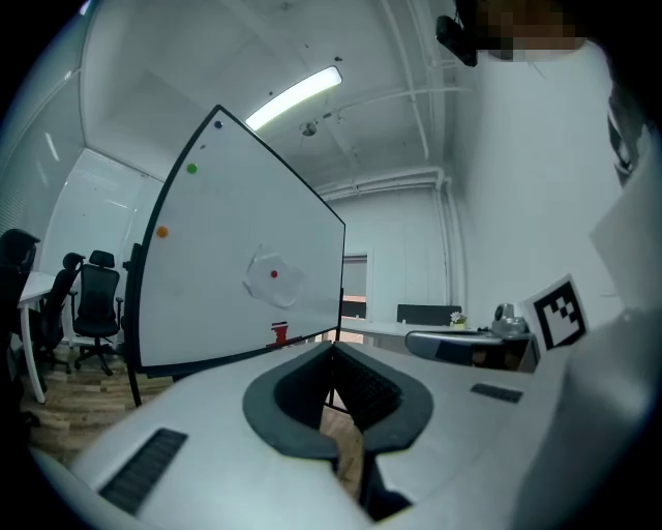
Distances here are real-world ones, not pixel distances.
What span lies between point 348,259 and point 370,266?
400 mm

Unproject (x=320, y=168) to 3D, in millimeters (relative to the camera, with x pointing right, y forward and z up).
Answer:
(-216, 2805, 1937)

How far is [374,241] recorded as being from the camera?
2351 millimetres

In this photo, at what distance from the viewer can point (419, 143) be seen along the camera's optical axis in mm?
2025

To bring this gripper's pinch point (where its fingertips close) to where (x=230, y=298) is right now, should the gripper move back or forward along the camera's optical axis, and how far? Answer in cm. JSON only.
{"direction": "forward", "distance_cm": 35.9}

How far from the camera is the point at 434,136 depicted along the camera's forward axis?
1648mm

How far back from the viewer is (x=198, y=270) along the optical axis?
379 millimetres

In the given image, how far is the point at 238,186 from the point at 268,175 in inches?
6.99

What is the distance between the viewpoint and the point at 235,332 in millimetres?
473

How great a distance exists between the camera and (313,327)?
90.8 cm

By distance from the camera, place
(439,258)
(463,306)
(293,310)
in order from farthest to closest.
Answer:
(439,258), (463,306), (293,310)

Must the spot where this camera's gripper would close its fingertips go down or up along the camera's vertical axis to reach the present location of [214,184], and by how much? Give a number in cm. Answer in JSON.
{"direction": "up", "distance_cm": 31.9}

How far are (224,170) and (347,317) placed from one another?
7.225ft

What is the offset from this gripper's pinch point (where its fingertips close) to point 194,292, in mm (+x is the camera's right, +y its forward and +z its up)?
(-404, 257, -25)

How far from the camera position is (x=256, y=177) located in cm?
55.3

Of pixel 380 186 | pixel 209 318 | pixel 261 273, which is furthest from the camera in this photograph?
pixel 380 186

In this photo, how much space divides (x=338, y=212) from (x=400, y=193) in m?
1.125

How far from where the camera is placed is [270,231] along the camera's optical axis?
2.082 ft

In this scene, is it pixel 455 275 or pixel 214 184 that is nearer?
pixel 214 184

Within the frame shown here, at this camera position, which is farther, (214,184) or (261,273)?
(261,273)

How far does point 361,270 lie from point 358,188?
4.374ft

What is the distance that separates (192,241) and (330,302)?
904 mm

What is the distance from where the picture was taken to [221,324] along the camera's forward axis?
434 millimetres

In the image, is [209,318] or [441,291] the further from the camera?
[441,291]

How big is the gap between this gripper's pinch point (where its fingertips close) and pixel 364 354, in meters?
0.024

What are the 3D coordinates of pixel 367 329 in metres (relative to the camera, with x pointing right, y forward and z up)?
(0.398, 1.601, -0.698)

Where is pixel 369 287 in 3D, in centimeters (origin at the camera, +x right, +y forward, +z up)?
(56.8, 223.7, -31.9)
